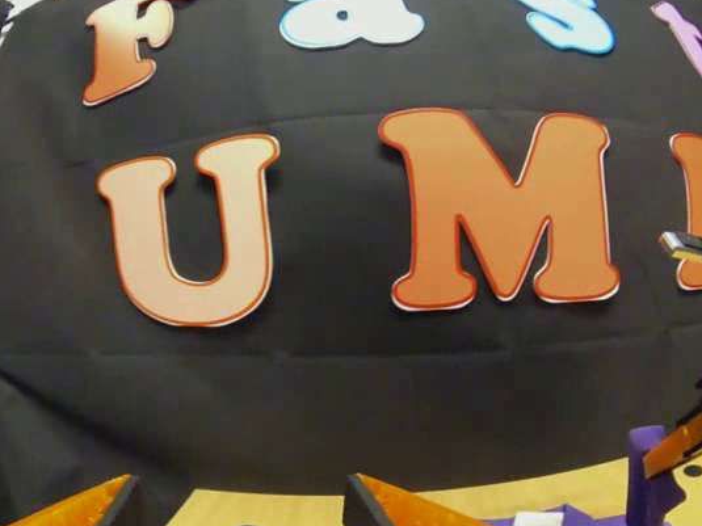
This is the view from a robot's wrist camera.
Operator: Need depth of the spot at (330, 214) from the camera. In cm, please. No need to be exact.
Robot: Around 66 cm
Operator: Estimate depth: the spot at (246, 340). In cm, please. No need to be exact.
Robot: Around 69 cm
Operator: Camera distance of the spot at (80, 78) (cm)? No need to be exact.
Robot: Around 71 cm
Operator: Depth of the spot at (542, 75) from the viewer (cm)? No need to be exact.
Robot: Around 64 cm
Operator: what is distance between the spot at (403, 131) and the spot at (542, 75)
In cm, please. No need to be exact.
Robot: Around 32 cm
